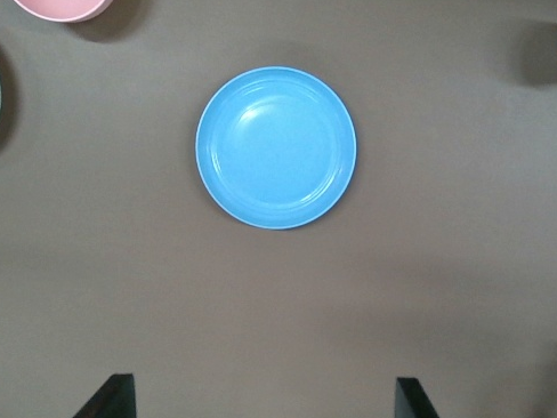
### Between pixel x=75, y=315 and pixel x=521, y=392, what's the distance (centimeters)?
64.4

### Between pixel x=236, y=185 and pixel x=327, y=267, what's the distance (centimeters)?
16.3

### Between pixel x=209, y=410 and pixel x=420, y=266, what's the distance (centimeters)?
36.6

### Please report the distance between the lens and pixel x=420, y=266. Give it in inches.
23.2

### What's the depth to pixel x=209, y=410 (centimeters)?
63.4

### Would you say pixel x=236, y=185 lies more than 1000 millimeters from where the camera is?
no

